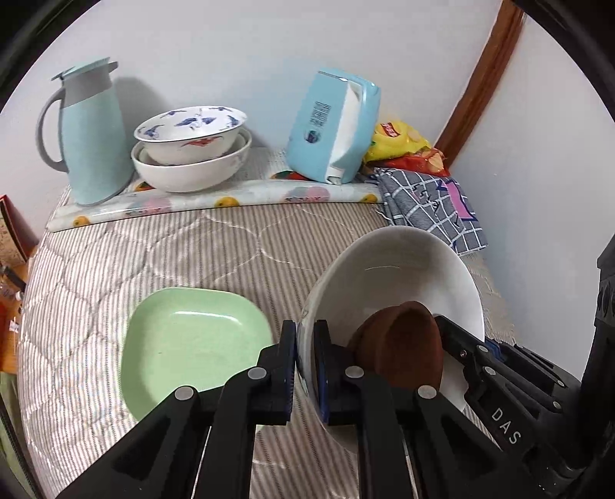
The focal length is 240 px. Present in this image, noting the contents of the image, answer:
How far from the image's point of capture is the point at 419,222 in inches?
13.67

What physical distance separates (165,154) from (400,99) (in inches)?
20.86

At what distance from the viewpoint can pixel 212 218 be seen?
316 millimetres

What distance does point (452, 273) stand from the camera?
0.129 m

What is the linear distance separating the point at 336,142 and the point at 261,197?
14.9 cm

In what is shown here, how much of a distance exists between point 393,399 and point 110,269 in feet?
1.081

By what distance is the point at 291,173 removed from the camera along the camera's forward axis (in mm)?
419

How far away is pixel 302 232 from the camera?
0.341 metres

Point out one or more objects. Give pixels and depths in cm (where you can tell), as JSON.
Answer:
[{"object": "pale green square plate", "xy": [192, 338], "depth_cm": 20.9}, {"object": "blue jug", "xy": [92, 141]}, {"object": "striped quilted table", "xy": [162, 250], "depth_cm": 26.9}, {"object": "small brown bowl", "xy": [399, 345], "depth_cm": 11.5}, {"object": "large white ceramic bowl", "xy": [404, 269], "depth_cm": 13.9}]

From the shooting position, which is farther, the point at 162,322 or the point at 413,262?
the point at 162,322

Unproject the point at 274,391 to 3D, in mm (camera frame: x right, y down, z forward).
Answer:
(-10, 43, 72)

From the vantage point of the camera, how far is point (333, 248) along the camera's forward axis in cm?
33.8

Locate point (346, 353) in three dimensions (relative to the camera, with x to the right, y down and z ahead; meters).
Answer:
(0.017, 0.035, 0.090)

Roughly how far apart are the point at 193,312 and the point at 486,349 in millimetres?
243

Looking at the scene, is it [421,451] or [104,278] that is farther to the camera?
[104,278]

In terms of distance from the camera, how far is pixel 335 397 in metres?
0.070

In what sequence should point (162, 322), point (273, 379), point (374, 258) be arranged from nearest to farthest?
1. point (273, 379)
2. point (374, 258)
3. point (162, 322)

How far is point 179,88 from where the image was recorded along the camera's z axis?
29.0 centimetres
